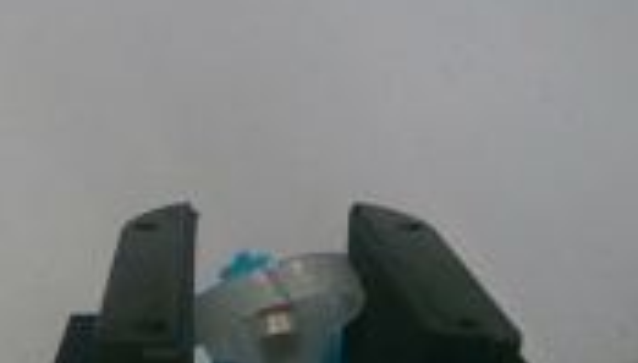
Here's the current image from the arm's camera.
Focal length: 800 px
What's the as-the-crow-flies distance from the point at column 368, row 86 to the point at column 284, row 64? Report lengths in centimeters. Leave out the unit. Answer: 2.3
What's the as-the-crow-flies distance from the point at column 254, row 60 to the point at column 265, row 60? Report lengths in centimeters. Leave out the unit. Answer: 0.3
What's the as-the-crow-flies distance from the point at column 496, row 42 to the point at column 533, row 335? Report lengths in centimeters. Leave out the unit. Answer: 8.8
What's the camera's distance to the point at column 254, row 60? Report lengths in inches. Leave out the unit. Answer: 8.4
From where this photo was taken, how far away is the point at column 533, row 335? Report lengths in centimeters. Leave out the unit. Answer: 19.4
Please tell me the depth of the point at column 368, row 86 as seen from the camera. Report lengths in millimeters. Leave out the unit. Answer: 220
